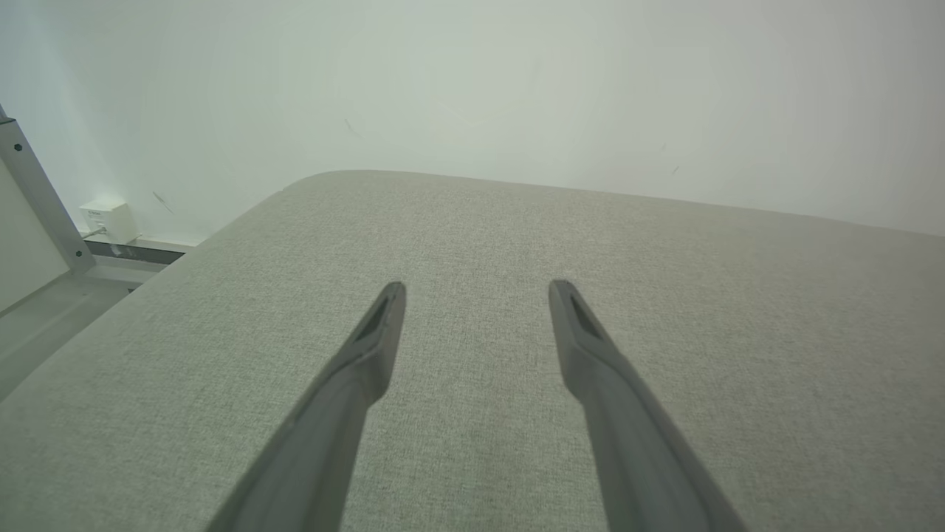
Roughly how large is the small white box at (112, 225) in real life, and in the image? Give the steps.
True span ≈ 10.7 cm
Opposite edges: (100, 200), (122, 244)
Apparent span = √((122 − 100)² + (244 − 200)²) = 49 px
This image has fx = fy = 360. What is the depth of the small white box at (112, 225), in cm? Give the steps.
Distance from the camera = focal length × true span / apparent span = 360 × 10.7 / 49 = 78.6 cm
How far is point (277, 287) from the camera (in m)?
0.275
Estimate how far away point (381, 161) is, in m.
0.663
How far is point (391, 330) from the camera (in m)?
0.092
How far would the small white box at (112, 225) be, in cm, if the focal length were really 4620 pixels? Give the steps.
Distance from the camera = focal length × true span / apparent span = 4620 × 10.7 / 49 = 1008.9 cm
